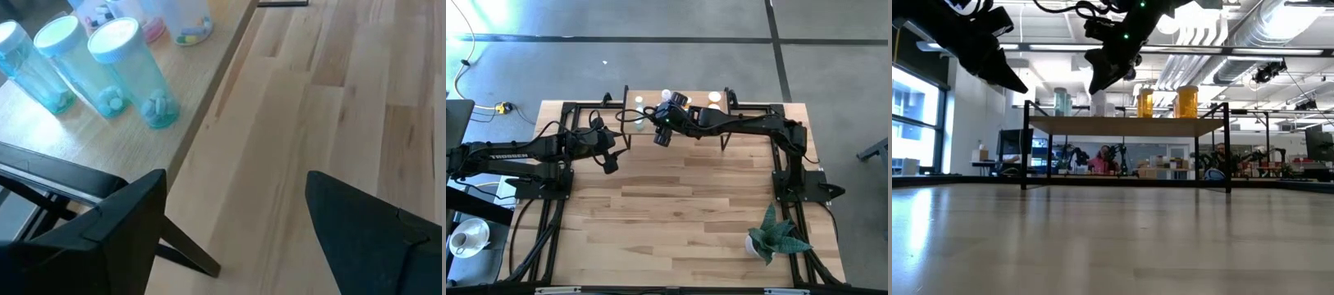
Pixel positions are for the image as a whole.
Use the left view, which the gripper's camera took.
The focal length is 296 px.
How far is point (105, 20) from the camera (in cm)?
25.3
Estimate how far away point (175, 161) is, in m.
0.17
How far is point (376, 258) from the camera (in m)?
0.07
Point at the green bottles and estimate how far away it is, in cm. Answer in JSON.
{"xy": [106, 60], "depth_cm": 13.4}
